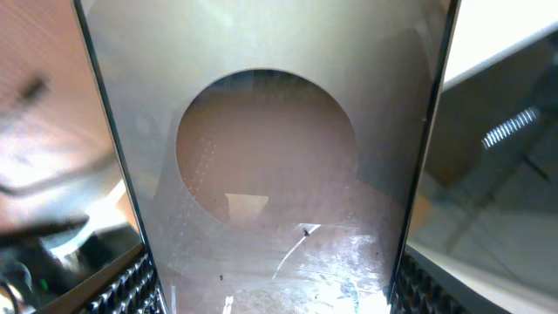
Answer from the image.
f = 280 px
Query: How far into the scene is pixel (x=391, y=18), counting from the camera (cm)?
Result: Around 7.1 cm.
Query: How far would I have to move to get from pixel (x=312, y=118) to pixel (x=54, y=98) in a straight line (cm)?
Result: Around 37.0 cm.
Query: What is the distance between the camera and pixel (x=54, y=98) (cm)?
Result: Around 32.5 cm.
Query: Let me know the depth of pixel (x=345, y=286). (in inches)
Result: Around 3.7 in.
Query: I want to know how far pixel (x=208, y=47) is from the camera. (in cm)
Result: Around 7.5 cm.
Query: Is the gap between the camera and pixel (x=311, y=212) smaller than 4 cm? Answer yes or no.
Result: No.
